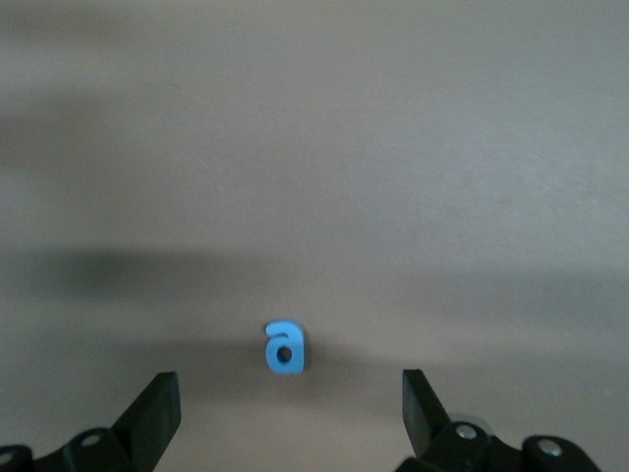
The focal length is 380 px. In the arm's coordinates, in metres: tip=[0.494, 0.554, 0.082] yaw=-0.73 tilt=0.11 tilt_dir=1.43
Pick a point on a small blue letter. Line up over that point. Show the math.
Small blue letter: at (287, 346)
Going straight down, the gripper lands at: (307, 326)
Offset right in the picture ≈ -0.013 m
Offset up in the picture ≈ -0.011 m
Picture right, in the arm's axes = (cos(yaw), sin(yaw)) = (cos(-0.73), sin(-0.73)) = (0.745, -0.667)
Picture up, in the arm's axes = (-sin(yaw), cos(yaw)) = (0.667, 0.745)
Move = offset right × picture right + offset up × picture up = -0.013 × (0.745, -0.667) + (-0.011) × (0.667, 0.745) = (-0.017, 0.000) m
New position = tip + move = (0.494, 0.554) + (-0.017, 0.000) = (0.477, 0.554) m
Length of the move = √((-0.017)² + 0.000²) = 0.017 m
Lined up before the move (within 0.02 m)? 0.017 < 0.02, so yes
